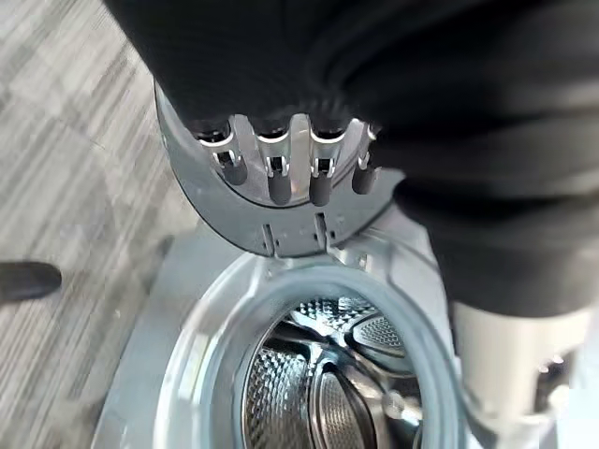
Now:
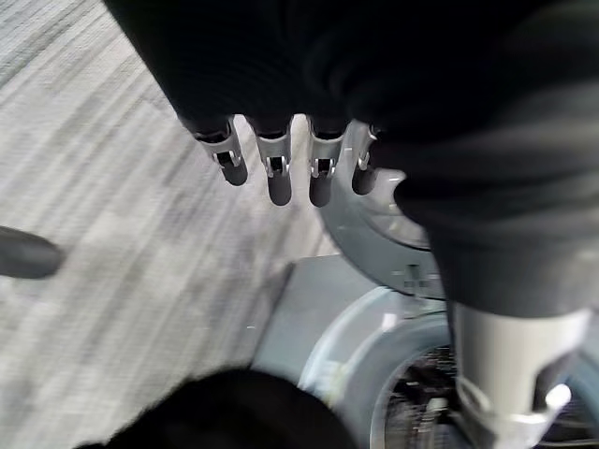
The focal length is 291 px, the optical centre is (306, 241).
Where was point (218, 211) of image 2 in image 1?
[54, 180]
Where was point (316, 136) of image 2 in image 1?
on the gripper
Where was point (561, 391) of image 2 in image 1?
on the gripper
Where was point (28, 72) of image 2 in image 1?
out of view
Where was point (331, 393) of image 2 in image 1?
[197, 371]
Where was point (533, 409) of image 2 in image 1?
on the gripper
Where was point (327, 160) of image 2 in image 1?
on the gripper
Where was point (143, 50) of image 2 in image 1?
on the gripper
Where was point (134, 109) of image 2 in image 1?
out of view
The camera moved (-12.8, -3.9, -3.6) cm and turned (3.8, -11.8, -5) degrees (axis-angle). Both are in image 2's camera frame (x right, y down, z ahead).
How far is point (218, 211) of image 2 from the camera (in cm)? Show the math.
Same point in image 1: (54, 180)
Lens distortion: small
Corrected for the turn = (54, 180) rotated by (-3.8, 11.8, 5) degrees = (151, 190)
Disparity in x = 151 - 218 = -67 px
Pixels from centre = 151 - 306 = -155 px
Depth = (focal length * move right - pixels from centre * move ahead) / disparity = (291 * (-12.8) - (-155) * (-3.6)) / (-67) = (-3724.8 - 558) / (-67) = -4282.8 / (-67) = 63.9 cm
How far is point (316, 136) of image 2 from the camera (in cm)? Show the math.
Same point in image 1: it moves with the camera, so can't triangulate
Depth ≈ 11.9 cm
